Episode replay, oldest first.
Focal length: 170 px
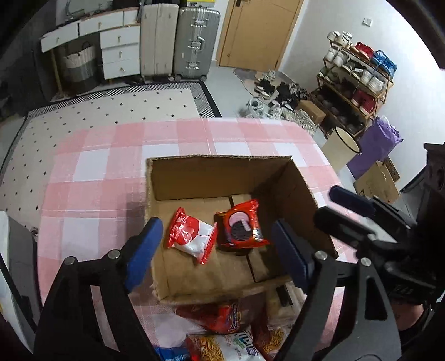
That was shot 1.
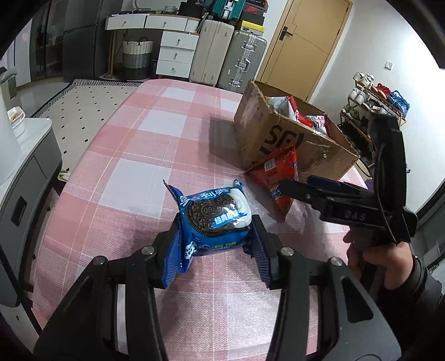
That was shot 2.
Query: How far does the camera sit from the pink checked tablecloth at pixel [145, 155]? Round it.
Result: About 25 centimeters.
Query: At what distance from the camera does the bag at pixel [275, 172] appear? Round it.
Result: About 23 centimeters.
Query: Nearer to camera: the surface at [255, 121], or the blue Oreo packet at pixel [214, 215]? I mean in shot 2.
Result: The blue Oreo packet at pixel [214, 215].
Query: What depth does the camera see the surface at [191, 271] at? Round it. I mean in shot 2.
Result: About 16 centimeters.
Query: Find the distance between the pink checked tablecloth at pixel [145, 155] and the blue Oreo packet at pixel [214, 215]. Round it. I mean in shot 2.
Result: About 19 centimeters.
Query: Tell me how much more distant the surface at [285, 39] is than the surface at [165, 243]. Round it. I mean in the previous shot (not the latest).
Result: About 154 centimeters.
